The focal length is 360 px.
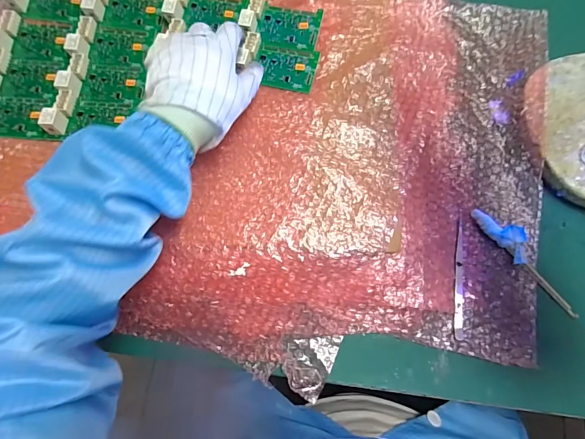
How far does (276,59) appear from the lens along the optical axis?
0.446m

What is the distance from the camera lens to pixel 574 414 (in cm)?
34.5

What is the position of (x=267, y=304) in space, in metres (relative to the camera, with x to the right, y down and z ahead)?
(-0.025, 0.086, 0.365)

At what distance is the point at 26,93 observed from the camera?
0.438 meters

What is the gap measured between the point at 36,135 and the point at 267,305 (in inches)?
13.02

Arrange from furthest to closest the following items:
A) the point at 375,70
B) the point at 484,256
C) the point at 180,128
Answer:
1. the point at 375,70
2. the point at 484,256
3. the point at 180,128

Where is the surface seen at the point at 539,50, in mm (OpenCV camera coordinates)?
(310, -212, 450)

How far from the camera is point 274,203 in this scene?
37.6 cm

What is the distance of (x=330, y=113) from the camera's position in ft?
1.347

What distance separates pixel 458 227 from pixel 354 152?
14.3cm

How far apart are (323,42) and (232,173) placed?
8.20 inches

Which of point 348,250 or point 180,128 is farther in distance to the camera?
point 348,250

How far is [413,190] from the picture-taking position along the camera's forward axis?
1.302ft

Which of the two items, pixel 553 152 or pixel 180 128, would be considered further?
pixel 553 152

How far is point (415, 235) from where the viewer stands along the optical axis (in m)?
0.379

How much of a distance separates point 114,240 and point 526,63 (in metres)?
0.509

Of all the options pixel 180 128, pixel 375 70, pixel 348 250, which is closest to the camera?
pixel 180 128

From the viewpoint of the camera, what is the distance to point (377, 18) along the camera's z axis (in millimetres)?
463

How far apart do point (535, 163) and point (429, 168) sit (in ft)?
0.389

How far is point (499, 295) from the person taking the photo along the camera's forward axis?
380mm

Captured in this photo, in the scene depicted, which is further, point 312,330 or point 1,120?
point 1,120

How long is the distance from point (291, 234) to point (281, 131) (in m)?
0.120

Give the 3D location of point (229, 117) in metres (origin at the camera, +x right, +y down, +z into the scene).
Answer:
(-0.061, -0.098, 0.346)
